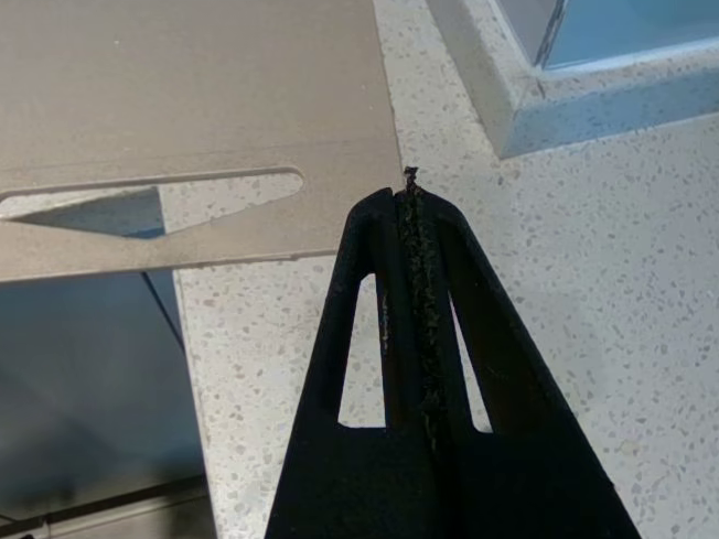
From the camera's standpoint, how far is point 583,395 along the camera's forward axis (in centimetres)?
31.6

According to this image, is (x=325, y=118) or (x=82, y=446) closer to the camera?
(x=325, y=118)

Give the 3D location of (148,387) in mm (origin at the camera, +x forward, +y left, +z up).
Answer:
(635, 188, -105)

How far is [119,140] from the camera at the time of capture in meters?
0.36

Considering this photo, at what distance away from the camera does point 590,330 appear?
0.33 m

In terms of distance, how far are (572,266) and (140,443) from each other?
59.7 centimetres

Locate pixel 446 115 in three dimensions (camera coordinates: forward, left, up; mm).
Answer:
(375, -45, 81)

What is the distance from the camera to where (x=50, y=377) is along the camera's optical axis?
0.56 m

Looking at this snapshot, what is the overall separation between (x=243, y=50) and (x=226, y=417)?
20.1cm

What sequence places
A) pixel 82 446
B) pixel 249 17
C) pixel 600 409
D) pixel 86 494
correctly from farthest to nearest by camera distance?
pixel 86 494
pixel 82 446
pixel 249 17
pixel 600 409

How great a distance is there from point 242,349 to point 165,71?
164mm

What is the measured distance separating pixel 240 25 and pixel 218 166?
94 mm

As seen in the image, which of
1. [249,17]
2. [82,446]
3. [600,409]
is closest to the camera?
[600,409]

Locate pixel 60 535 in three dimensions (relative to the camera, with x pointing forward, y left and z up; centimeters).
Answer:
(106.1, 44.5, -39.4)

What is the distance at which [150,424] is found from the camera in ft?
2.41

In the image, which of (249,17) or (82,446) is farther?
(82,446)

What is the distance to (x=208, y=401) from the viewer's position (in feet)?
1.02

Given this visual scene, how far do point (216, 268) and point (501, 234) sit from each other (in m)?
0.14

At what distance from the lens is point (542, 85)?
332 mm

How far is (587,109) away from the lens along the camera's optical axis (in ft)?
1.14

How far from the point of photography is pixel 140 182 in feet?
1.16

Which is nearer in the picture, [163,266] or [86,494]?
[163,266]

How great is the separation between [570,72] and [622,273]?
9.8 cm
